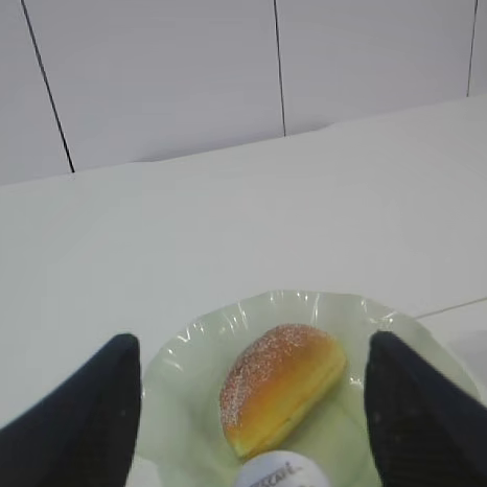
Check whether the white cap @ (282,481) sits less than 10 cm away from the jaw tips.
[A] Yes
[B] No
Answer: A
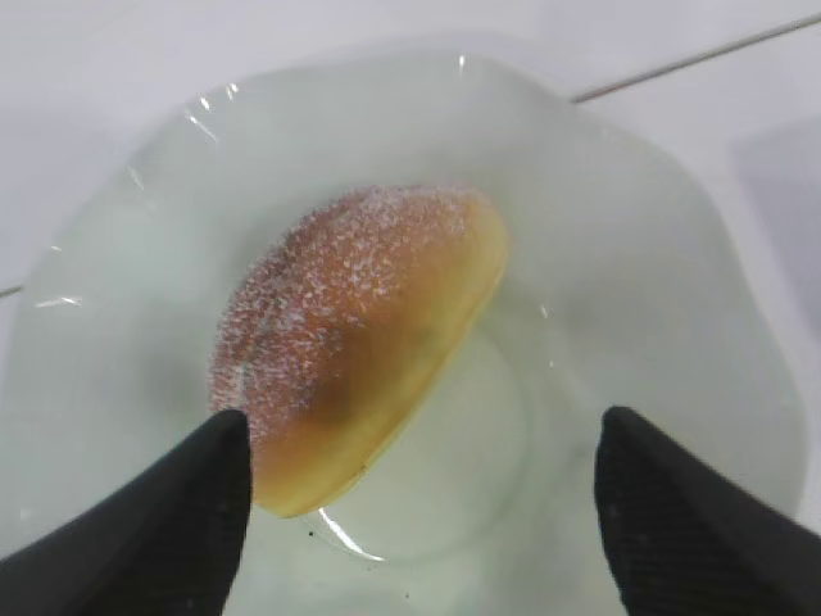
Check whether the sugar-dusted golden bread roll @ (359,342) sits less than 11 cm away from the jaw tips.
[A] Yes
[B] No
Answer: A
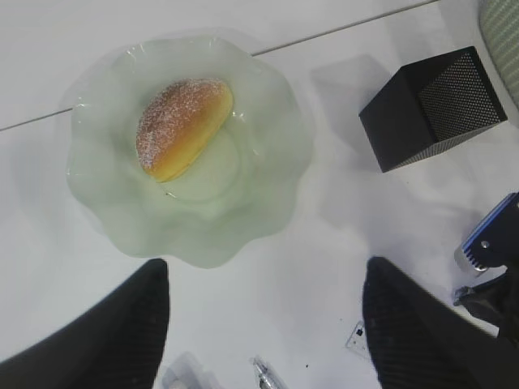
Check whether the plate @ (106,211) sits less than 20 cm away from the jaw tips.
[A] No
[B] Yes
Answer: A
